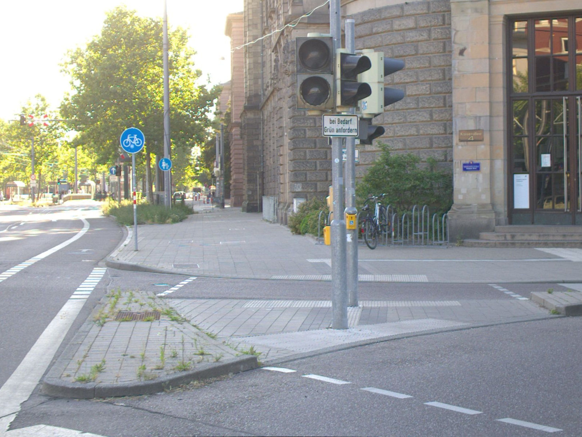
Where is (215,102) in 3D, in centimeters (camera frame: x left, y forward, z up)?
(431, 7119, 655)

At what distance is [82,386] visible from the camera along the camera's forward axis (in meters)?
8.96

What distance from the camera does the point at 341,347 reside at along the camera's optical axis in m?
11.9

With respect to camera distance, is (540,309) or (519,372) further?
(540,309)

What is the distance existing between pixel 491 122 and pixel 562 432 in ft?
73.7

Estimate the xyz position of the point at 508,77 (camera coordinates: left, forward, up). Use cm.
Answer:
(-523, 3002, 338)

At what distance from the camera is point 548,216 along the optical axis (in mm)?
30275

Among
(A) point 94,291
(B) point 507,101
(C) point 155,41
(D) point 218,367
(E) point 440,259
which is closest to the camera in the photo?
(D) point 218,367

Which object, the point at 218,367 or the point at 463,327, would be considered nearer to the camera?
the point at 218,367

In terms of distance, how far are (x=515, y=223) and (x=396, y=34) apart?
6.32m

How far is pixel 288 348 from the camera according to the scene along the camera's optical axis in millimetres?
11816

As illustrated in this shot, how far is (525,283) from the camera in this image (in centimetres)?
2078

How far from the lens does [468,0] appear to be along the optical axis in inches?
1186

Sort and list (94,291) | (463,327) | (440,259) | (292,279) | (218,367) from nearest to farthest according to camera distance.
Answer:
1. (218,367)
2. (463,327)
3. (94,291)
4. (292,279)
5. (440,259)

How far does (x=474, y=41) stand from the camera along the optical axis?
30120mm

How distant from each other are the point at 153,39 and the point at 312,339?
60.1 m

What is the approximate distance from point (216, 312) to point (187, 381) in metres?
5.93

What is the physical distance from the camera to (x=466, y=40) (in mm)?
30188

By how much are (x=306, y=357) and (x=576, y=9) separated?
793 inches

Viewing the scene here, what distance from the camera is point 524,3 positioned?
2984 cm

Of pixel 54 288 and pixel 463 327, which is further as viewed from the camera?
pixel 54 288

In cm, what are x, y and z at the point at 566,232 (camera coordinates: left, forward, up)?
(-639, 2902, -31)

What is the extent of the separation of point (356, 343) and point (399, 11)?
21826 millimetres
